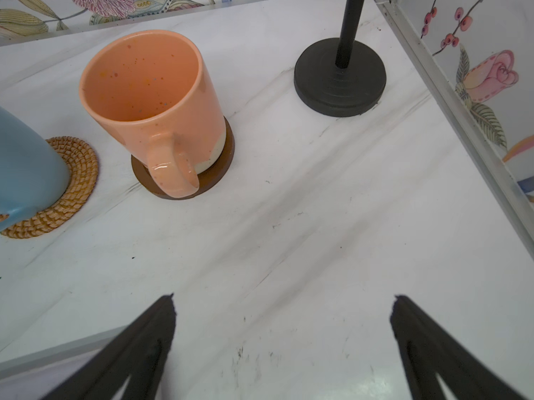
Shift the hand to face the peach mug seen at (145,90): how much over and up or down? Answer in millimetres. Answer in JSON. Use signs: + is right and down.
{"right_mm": -131, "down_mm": -57}
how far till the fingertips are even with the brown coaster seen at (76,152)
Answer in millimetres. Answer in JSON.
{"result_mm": 181}
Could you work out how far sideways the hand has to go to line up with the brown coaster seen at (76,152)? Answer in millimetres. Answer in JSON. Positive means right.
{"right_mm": -228}
